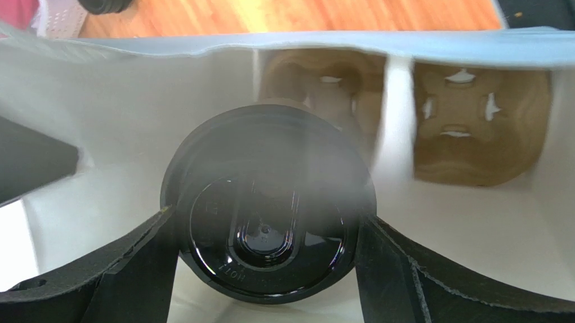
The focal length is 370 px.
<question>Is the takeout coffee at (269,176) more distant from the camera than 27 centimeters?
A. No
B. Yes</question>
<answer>A</answer>
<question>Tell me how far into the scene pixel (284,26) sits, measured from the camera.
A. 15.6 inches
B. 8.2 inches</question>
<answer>A</answer>
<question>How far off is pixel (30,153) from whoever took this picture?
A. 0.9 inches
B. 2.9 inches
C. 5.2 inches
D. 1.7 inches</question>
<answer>C</answer>
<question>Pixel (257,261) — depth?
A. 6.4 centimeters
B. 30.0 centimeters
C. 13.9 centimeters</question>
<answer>C</answer>
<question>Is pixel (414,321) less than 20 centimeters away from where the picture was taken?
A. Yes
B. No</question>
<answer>A</answer>
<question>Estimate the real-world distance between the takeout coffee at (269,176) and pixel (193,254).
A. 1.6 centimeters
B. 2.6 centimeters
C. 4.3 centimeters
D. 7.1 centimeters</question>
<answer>C</answer>
